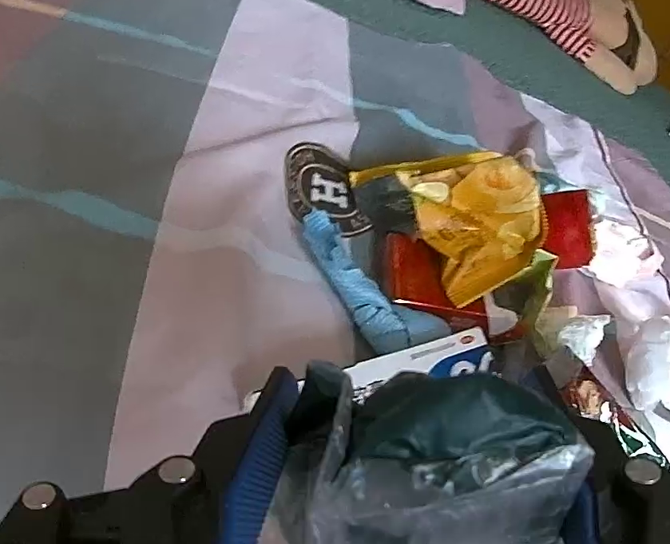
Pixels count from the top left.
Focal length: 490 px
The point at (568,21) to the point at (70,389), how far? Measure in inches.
44.8 in or so.

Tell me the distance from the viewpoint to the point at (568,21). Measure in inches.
Depth: 35.9 in.

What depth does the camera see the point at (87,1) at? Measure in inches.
Roughly 14.4 in from the viewpoint.

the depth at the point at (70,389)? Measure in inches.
That's 7.8 in.

